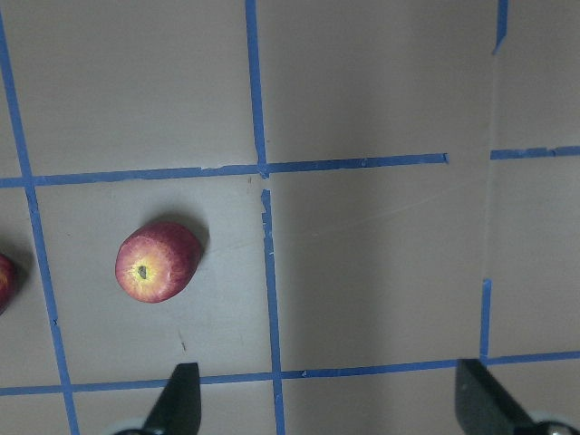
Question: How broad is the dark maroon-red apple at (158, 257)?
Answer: 83 millimetres

